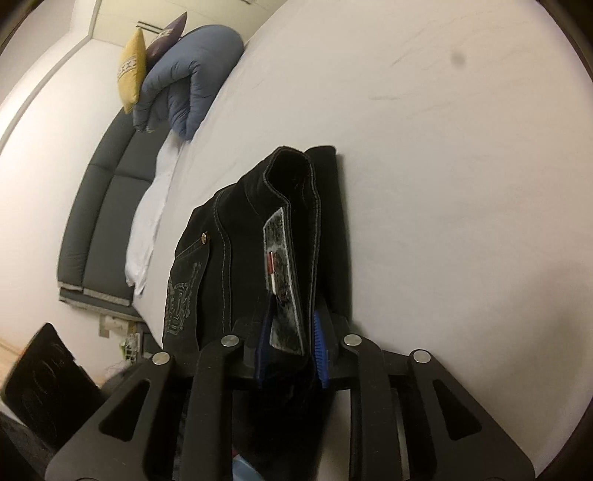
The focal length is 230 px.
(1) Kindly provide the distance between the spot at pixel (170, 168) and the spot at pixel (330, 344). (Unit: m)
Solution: About 1.489 metres.
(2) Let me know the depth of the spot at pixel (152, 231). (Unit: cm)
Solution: About 107.4 centimetres.
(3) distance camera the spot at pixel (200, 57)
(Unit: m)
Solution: About 0.709 metres.
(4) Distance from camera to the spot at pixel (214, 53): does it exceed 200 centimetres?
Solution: Nope.
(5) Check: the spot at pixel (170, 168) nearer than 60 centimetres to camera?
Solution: Nope.
